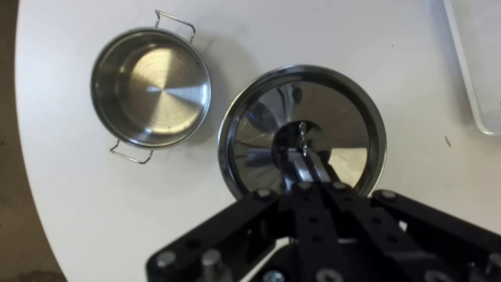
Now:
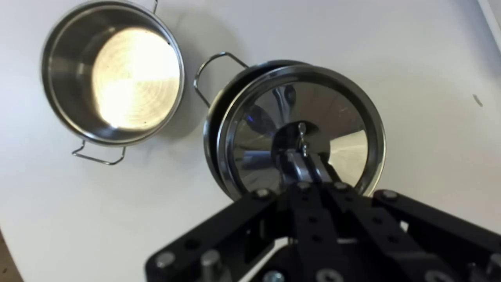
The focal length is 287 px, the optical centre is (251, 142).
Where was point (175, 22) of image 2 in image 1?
[204, 47]
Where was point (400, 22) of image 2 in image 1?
[395, 66]
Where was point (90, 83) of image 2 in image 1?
[126, 91]
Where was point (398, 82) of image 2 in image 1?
[387, 116]
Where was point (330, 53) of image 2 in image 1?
hidden
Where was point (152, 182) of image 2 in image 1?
[171, 178]
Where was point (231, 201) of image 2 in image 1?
[234, 200]
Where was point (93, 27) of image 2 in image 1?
[136, 46]
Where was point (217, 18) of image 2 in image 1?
[241, 46]
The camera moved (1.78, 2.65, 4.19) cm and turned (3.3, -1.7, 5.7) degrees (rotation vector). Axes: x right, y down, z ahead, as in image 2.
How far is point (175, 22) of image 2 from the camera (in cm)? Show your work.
In image 1: (204, 47)
Lens distortion: small
With the camera's turn undone = (204, 47) rotated by (-3.3, 1.7, -5.7) degrees = (205, 70)
Parallax in y = 70 - 22 = 48 px
Pixels from centre = 70 - 142 = -72 px
Depth = (focal length * move down - pixels from centre * move ahead) / parallax = (287 * 2.65 - (-72) * 4.19) / 48 = (760.55 - (-301.68)) / 48 = 1062.23 / 48 = 22.1 cm
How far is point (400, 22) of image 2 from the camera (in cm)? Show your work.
In image 1: (395, 66)
Lens distortion: small
With the camera's turn undone = (395, 66) rotated by (-3.3, 1.7, -5.7) degrees = (396, 68)
Parallax in y = 68 - 22 = 46 px
Pixels from centre = 68 - 142 = -74 px
Depth = (focal length * move down - pixels from centre * move ahead) / parallax = (287 * 2.65 - (-74) * 4.19) / 46 = (760.55 - (-310.06)) / 46 = 1070.61 / 46 = 23.3 cm
